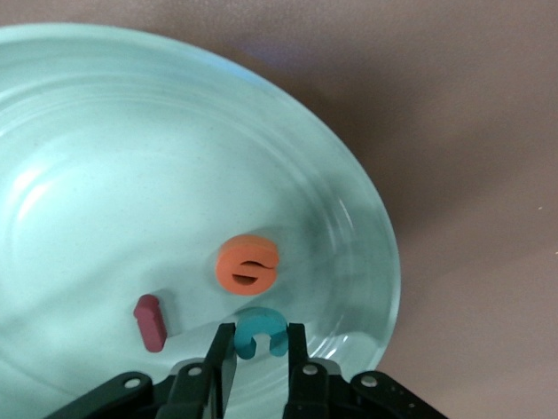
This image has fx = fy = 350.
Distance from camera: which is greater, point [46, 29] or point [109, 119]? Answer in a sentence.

Point [109, 119] is farther.

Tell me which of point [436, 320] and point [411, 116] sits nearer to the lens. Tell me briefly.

Point [411, 116], I think.

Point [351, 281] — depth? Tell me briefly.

Somewhere near 0.141 m.

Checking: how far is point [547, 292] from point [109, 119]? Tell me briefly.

About 0.207 m apart.

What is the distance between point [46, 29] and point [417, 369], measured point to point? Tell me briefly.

Just about 0.213 m.

